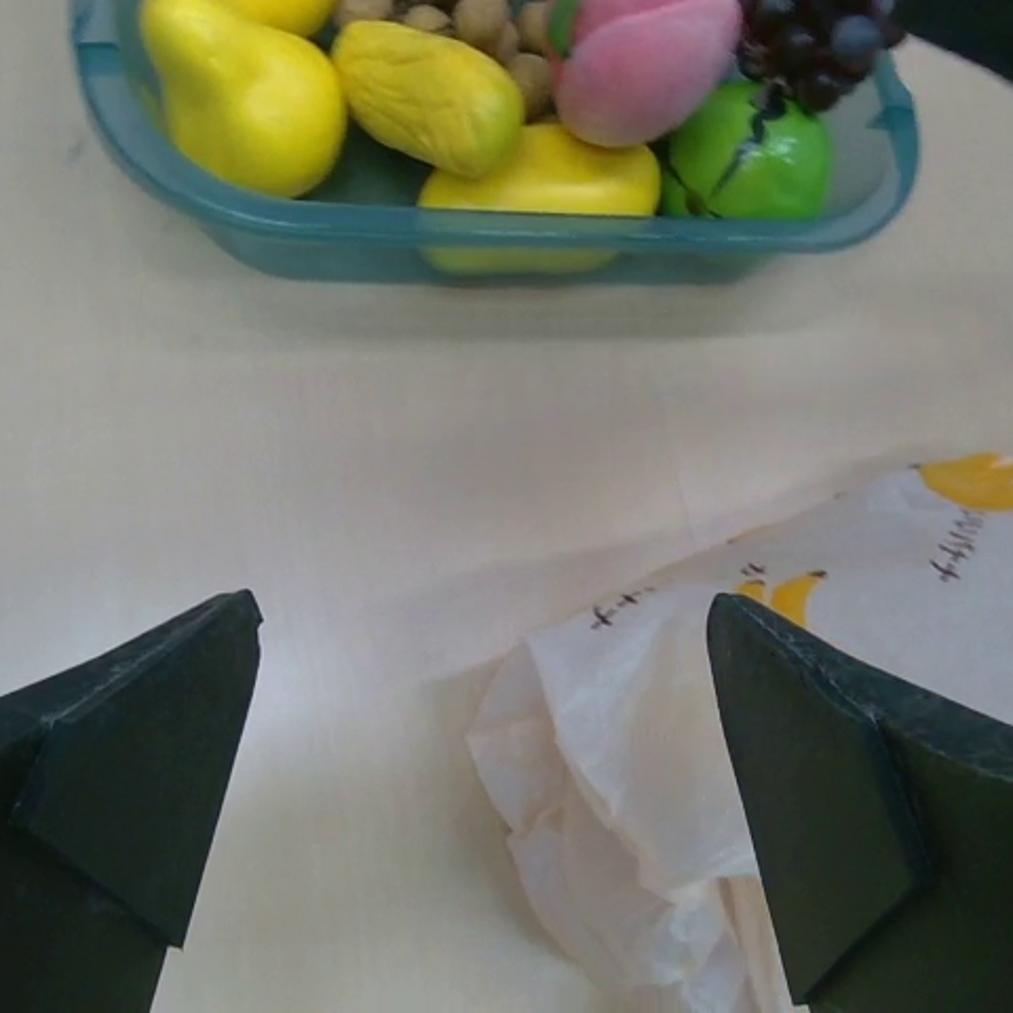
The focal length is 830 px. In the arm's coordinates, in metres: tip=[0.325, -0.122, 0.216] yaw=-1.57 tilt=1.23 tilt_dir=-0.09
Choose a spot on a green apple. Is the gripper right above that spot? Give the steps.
Green apple: pixel (750, 157)
Going straight down, the gripper lands at: (385, 716)
Error right in the image ≈ 0.143 m
Error up in the image ≈ 0.236 m
Image right, in the arm's axes = (cos(yaw), sin(yaw)) = (cos(-1.57), sin(-1.57)) = (0.001, -1.000)
Image up, in the arm's axes = (-sin(yaw), cos(yaw)) = (1.000, 0.001)
Move = error right * image right + error up * image up = 0.143 * (0.001, -1.000) + 0.236 * (1.000, 0.001) = (0.236, -0.143) m
Goal = tip + move = (0.325, -0.122) + (0.236, -0.143) = (0.561, -0.265) m
Distance to move = sqrt(0.236^2 + (-0.143)^2) = 0.276 m
Lined up (within 0.02 m)? 0.276 >= 0.02, so no
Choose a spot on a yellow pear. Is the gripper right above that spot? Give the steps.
Yellow pear: pixel (252, 100)
Going straight down, the gripper lands at: (385, 716)
Error right in the image ≈ -0.068 m
Error up in the image ≈ 0.226 m
Image right, in the arm's axes = (cos(yaw), sin(yaw)) = (cos(-1.57), sin(-1.57)) = (0.001, -1.000)
Image up, in the arm's axes = (-sin(yaw), cos(yaw)) = (1.000, 0.001)
Move = error right * image right + error up * image up = -0.068 * (0.001, -1.000) + 0.226 * (1.000, 0.001) = (0.226, 0.068) m
Goal = tip + move = (0.325, -0.122) + (0.226, 0.068) = (0.551, -0.054) m
Distance to move = sqrt(0.226^2 + 0.068^2) = 0.236 m
Lined up (within 0.02 m)? 0.236 >= 0.02, so no
